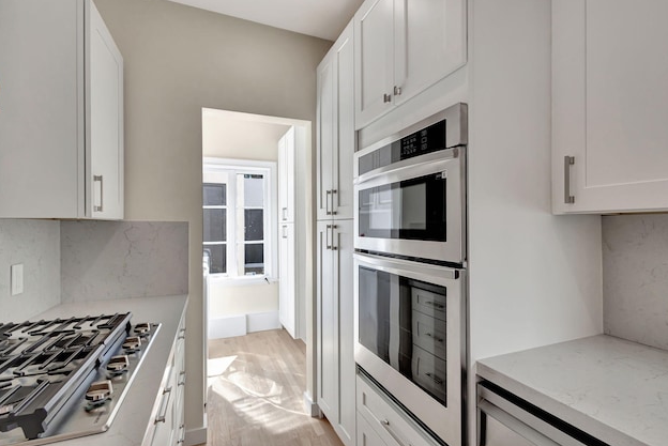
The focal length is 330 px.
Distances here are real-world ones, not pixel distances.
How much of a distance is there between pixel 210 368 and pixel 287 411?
1059mm

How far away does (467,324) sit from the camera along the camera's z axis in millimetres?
1024

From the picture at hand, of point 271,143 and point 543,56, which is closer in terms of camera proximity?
point 543,56

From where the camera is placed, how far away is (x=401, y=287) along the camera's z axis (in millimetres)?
1334

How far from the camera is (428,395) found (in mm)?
1167

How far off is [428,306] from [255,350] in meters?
2.83

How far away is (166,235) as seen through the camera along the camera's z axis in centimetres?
205

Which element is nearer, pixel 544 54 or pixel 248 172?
pixel 544 54

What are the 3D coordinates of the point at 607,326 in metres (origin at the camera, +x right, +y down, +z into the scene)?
(1.06, 0.40, 1.29)

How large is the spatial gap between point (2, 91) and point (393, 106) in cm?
143

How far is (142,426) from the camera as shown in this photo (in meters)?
0.72

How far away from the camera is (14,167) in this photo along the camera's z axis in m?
1.20

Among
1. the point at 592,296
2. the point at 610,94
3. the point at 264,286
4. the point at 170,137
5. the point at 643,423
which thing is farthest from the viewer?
the point at 264,286

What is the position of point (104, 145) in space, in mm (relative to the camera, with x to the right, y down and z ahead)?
(-1039, -349, 1524)

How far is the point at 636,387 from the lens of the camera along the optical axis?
34.5 inches

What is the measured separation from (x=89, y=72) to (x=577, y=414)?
6.25 ft

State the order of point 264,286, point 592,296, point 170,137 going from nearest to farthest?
point 592,296 → point 170,137 → point 264,286

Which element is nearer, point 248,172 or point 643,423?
point 643,423

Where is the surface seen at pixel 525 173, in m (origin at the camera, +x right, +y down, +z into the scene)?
(0.65, -0.17, 1.14)

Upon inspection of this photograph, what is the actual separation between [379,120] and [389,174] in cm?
34

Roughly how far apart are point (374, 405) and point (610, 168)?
4.30 ft

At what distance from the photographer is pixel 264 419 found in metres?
2.31

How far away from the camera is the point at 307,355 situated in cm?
246
